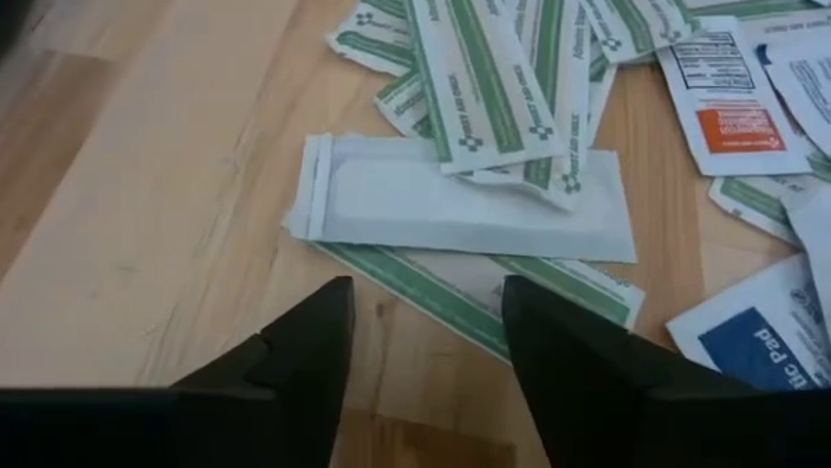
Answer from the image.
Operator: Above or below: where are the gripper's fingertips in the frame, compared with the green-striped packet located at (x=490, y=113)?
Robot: below
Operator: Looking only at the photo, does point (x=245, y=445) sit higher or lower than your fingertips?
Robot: lower
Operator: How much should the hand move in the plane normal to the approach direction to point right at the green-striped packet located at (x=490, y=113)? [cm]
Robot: 1.5 cm right, 4.2 cm up
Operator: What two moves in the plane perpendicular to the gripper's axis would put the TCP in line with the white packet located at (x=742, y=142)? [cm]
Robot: 8.0 cm right, 3.6 cm up
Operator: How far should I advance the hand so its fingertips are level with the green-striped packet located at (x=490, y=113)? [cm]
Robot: 2.0 cm
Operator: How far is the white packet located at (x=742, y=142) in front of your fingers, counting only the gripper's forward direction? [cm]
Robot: 1.8 cm
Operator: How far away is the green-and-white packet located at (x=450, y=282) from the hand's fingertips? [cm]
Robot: 1.0 cm
